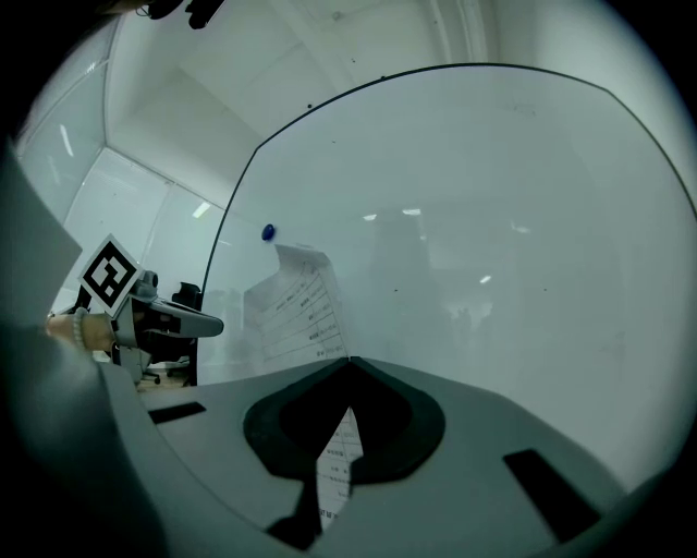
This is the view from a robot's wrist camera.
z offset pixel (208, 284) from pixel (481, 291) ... 0.264 metres
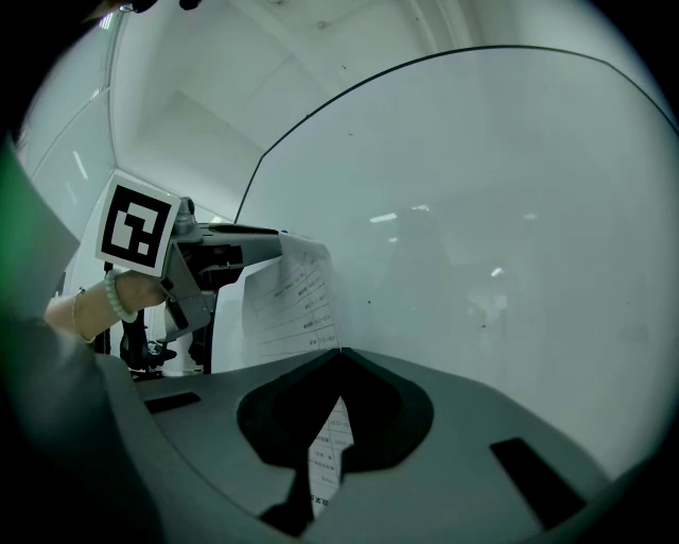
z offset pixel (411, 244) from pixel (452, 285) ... 0.024 metres
